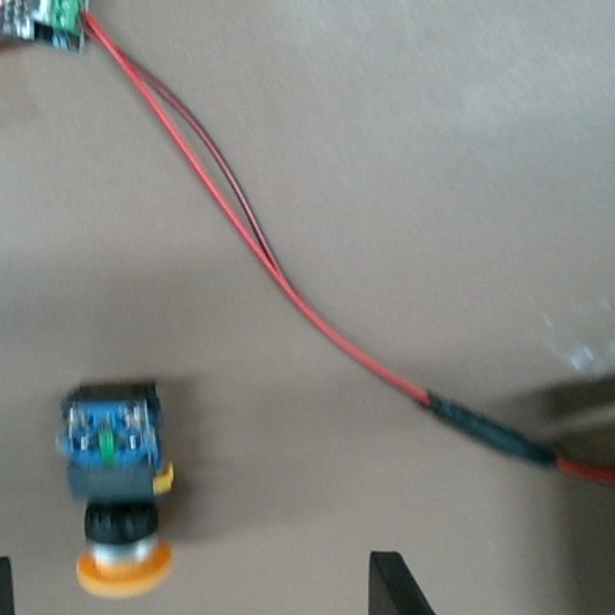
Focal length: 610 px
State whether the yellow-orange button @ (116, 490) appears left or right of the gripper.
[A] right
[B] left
[B] left
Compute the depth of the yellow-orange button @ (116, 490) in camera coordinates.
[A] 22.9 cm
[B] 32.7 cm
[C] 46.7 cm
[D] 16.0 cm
[A] 22.9 cm
